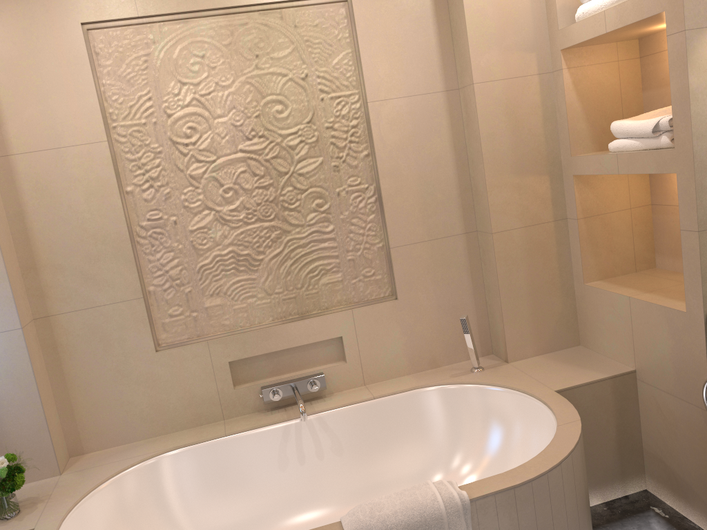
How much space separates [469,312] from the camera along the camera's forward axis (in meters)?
2.86

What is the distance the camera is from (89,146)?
7.85ft

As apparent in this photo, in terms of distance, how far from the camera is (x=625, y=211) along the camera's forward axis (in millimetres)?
2725

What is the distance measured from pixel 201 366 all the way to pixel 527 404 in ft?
4.45

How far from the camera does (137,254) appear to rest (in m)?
2.50

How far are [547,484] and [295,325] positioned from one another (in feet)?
4.07

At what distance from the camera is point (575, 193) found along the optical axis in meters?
2.66

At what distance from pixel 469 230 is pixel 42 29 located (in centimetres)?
192

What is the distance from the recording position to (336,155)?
2.65 metres

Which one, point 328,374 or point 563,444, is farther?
point 328,374

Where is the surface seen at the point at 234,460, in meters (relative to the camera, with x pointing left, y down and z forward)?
(0.49, 0.80, 2.50)

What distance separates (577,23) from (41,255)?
90.4 inches

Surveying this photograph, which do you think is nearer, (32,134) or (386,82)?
(32,134)

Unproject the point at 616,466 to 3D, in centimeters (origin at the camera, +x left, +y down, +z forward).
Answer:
(-109, 83, 252)

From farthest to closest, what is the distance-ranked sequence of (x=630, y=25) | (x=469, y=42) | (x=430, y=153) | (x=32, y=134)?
(x=430, y=153) → (x=469, y=42) → (x=32, y=134) → (x=630, y=25)

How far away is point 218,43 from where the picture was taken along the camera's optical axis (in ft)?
8.13

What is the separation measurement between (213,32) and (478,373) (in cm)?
182

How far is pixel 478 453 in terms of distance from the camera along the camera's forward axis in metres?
2.57

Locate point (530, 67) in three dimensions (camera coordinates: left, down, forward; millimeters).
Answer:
(-756, -844, 2613)

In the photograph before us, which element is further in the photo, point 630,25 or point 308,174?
point 308,174

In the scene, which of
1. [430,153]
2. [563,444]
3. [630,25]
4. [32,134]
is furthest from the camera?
[430,153]

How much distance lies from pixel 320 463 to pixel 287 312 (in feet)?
2.13

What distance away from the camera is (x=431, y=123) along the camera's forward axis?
270cm
